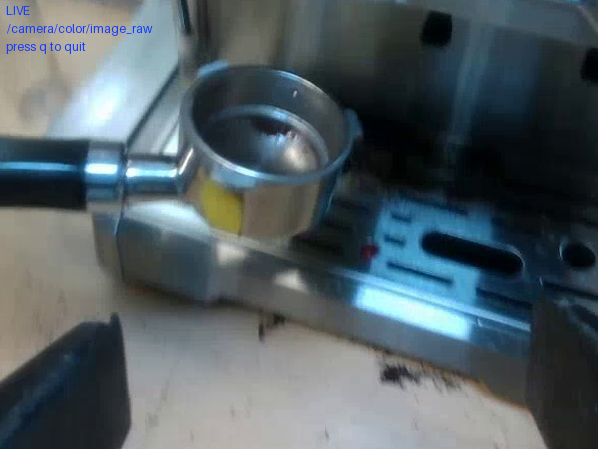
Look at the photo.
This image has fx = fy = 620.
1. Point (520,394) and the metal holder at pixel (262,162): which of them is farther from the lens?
My answer is point (520,394).
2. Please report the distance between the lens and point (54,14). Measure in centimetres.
About 55.7 centimetres from the camera.
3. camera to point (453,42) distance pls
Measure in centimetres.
Around 34.1 centimetres.
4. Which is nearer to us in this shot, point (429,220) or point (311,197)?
Looks like point (311,197).
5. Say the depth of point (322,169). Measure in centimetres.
20.9 centimetres.
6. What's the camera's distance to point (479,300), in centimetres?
It's 33.2 centimetres away.
